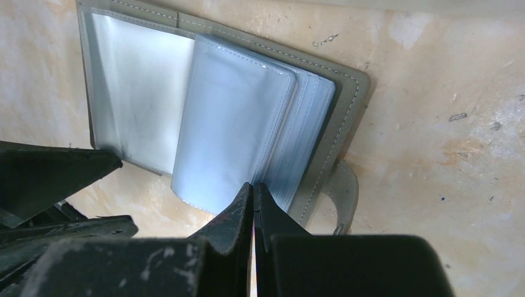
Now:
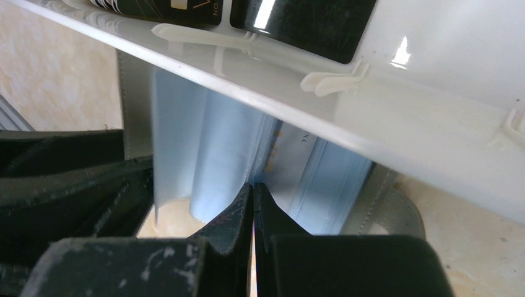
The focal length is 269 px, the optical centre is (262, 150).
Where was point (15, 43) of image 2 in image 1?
out of view
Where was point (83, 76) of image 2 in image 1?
[18, 66]
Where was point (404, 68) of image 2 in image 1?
out of view
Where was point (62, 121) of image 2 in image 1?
[8, 120]
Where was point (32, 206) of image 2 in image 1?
out of view
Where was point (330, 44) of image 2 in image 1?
out of view
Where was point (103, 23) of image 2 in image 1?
out of view
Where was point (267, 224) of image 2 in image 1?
on the gripper
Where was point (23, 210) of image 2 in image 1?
out of view
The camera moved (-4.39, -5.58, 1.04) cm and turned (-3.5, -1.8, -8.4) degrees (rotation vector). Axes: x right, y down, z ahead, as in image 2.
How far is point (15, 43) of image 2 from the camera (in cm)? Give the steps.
Same point in image 1: out of view, so can't triangulate
Estimated depth ≈ 27.2 cm
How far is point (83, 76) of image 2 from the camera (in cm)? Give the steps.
Same point in image 1: (18, 66)
Lens distortion: small
With the camera's turn undone = (18, 66) rotated by (3.5, 1.8, 8.4) degrees = (43, 16)
Parallax in y = 16 − 76 = -60 px
Pixels from centre = 16 − 150 = -134 px
Depth = (focal length × move down − pixels from centre × move ahead) ÷ parallax = (269 × (-5.58) − (-134) × 1.04) ÷ (-60) = (-1501.02 − (-139.36)) ÷ (-60) = -1361.66 ÷ (-60) = 22.7 cm
